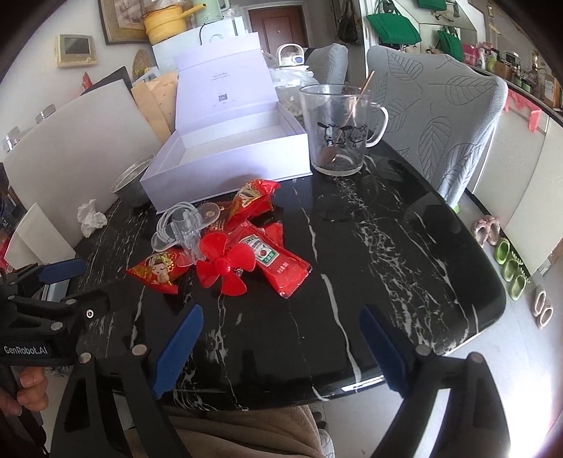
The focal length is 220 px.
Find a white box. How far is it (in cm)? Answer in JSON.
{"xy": [233, 135], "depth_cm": 40.6}
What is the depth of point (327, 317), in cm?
15.2
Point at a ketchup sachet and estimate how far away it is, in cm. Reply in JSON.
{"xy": [284, 269], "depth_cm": 17.3}
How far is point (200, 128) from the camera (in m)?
0.386
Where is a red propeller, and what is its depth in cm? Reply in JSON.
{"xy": [221, 264], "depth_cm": 16.5}
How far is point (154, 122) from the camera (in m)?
0.386
